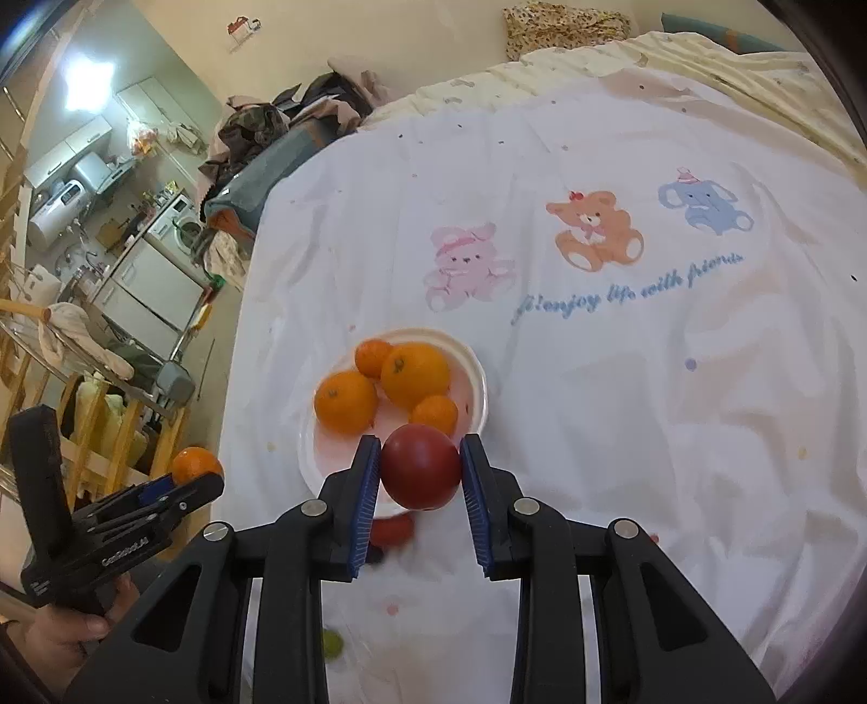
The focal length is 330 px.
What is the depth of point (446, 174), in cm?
49.6
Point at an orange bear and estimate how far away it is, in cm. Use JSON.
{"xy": [609, 238], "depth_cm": 30.6}
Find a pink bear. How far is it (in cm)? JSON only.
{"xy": [471, 269], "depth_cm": 37.6}
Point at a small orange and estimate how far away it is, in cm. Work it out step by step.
Position in the image: (344, 404)
Edge pixels: (338, 433), (354, 370)
Size in pixels = √((354 − 338)² + (433 − 370)²) = 65 px
Physical size ≈ 6.3 cm
Depth = focal length × physical size / size in pixels = 330 × 6.3 / 65 = 32.0 cm
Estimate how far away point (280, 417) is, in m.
0.36
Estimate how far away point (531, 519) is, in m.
0.07
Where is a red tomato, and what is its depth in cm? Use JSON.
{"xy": [420, 468], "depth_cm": 10.7}
